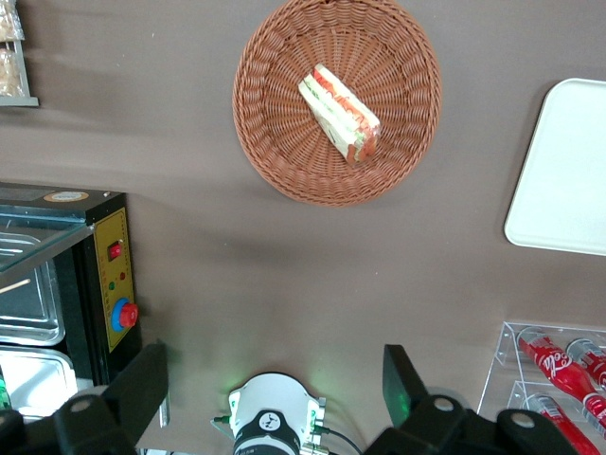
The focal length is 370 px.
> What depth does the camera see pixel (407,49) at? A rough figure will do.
Approximately 509 mm.
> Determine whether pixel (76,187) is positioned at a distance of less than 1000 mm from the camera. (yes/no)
yes
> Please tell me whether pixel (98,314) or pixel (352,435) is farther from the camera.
Pixel (352,435) is deeper.
